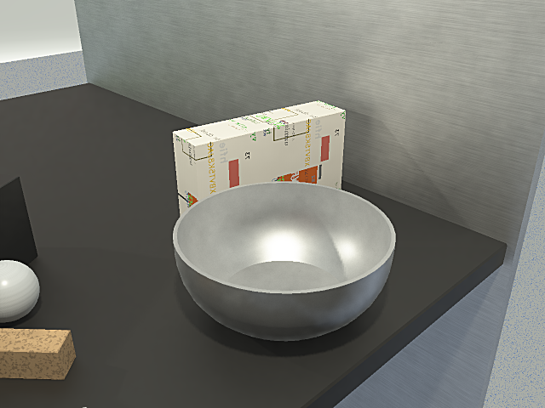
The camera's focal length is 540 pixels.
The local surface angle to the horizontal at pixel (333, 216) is 78 deg.
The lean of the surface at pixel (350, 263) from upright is 41 deg.
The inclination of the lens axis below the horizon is 27 deg.
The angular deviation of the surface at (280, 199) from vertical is 5 deg.
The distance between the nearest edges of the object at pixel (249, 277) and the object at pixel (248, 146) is 4 centimeters.
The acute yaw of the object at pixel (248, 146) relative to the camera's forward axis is 55 deg.
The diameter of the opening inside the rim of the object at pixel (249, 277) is 19 centimeters.
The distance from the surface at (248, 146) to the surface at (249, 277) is 15 centimeters.
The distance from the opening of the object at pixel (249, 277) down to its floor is 8 centimeters.
